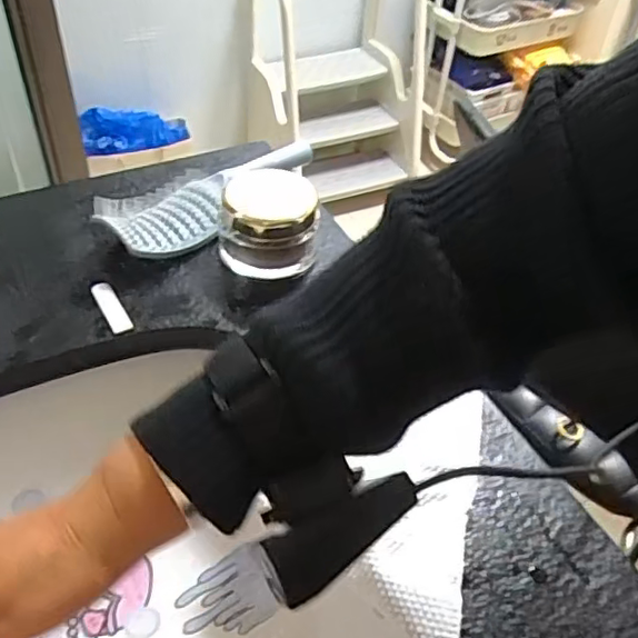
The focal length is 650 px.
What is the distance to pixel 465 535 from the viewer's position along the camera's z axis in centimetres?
40.9

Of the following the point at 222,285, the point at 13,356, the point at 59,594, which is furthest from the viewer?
the point at 222,285

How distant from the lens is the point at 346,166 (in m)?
2.113

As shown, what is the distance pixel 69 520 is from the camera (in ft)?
0.833

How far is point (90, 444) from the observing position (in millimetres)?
528

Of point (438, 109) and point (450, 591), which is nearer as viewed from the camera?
point (450, 591)

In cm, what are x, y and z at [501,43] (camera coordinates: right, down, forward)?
(53.4, -81.7, 202.4)

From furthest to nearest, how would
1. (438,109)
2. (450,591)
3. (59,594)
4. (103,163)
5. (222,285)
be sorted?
(438,109)
(103,163)
(222,285)
(450,591)
(59,594)

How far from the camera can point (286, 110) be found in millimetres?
1994

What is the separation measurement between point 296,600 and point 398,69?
6.286 ft

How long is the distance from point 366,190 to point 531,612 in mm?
1835

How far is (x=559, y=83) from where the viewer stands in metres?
0.273

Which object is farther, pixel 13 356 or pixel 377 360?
pixel 13 356

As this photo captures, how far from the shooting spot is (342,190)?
6.888 feet

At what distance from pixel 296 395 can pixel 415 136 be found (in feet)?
6.489

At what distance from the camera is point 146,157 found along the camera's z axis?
6.121 feet

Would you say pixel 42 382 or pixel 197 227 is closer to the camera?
pixel 42 382

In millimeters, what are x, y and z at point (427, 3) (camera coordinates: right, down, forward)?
(317, -946, 2026)

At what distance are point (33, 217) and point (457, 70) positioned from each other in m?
1.747

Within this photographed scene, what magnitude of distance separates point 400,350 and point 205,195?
1.324ft

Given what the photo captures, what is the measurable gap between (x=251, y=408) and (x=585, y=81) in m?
0.182

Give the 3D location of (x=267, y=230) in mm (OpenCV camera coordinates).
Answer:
(-45, -73, 542)

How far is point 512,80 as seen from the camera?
84.13 inches
